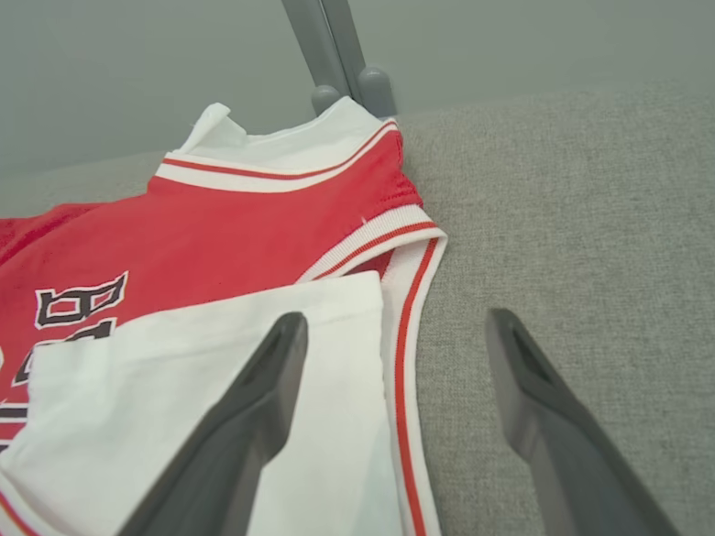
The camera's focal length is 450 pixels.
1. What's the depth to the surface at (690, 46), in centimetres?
I'd say 46.1 cm.
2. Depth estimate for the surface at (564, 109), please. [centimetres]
Estimated at 22.2 cm.
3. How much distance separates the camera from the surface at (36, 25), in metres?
The camera is 0.553 m from the surface at (36, 25).
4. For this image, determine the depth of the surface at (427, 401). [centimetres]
About 14.8 cm from the camera.
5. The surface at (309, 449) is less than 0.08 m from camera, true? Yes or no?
no
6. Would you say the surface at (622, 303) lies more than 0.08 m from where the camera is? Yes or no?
yes
